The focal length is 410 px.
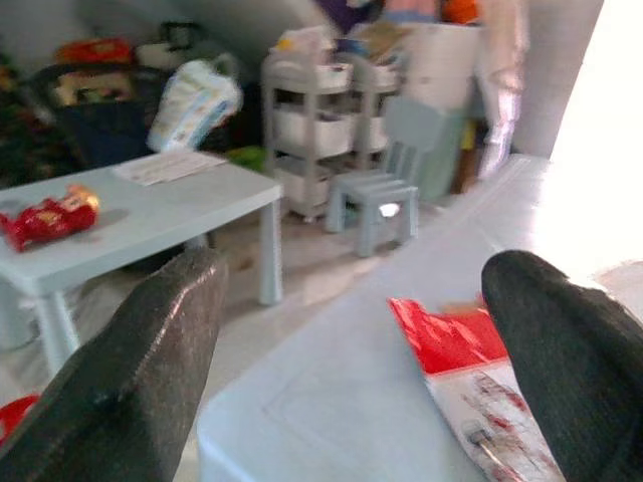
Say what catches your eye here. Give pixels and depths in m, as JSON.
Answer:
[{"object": "red packet", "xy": [442, 337], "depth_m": 0.261}]

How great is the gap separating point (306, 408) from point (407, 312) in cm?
10.0

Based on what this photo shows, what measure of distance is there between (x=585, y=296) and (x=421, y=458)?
0.152 meters

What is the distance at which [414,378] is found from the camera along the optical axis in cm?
23.7

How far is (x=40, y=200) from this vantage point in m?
1.064

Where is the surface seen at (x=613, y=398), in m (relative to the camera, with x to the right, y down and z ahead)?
(0.046, 0.025, 0.063)

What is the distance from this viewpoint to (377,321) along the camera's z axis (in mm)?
282

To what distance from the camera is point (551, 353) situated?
0.075 metres

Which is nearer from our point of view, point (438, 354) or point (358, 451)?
point (358, 451)

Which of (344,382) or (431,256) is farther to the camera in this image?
(431,256)

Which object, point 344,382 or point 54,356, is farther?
point 54,356

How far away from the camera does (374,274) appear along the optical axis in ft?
1.117

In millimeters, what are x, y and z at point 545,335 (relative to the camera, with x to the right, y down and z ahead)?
(42, 19, 77)

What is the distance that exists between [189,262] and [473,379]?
203 millimetres

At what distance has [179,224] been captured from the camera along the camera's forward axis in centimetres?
98.8

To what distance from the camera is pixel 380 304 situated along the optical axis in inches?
11.82

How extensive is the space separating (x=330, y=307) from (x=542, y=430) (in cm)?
21.3

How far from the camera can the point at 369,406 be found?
21.8 cm
